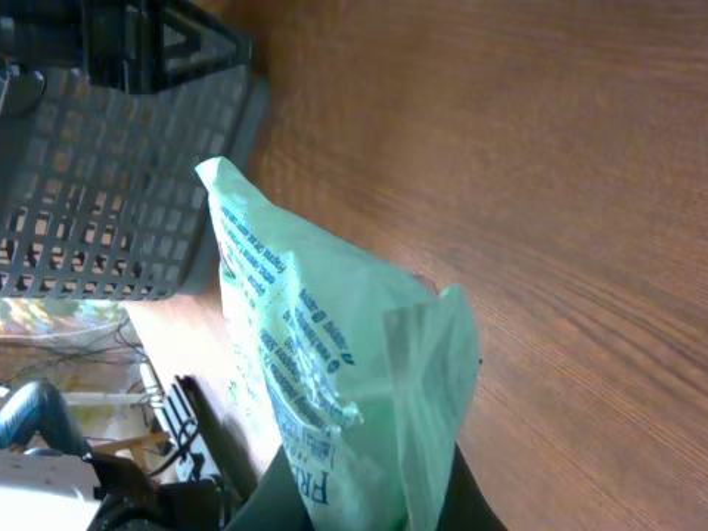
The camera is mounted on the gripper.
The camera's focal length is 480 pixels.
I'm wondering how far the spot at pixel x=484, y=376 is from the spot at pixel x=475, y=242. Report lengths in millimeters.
102 millimeters
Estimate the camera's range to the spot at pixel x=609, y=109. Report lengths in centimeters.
31.6 centimeters
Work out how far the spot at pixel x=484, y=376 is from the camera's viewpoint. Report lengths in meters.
0.345 meters
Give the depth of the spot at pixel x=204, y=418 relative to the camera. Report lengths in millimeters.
599 millimeters
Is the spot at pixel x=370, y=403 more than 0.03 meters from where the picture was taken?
Yes
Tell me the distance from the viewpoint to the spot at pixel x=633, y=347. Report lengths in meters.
0.279 meters
